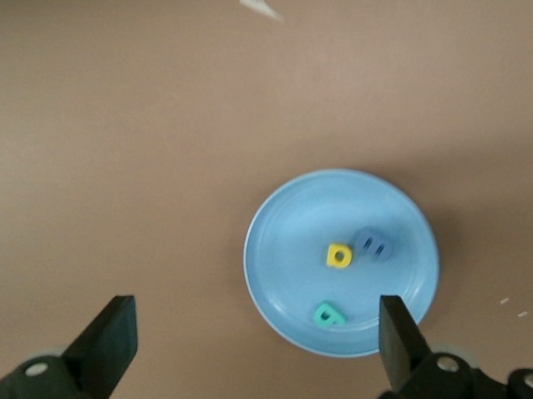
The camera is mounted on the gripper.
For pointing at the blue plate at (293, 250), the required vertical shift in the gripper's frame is down.
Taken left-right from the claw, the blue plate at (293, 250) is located 1.8 centimetres right.
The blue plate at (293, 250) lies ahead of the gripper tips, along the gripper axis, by 27.9 centimetres.
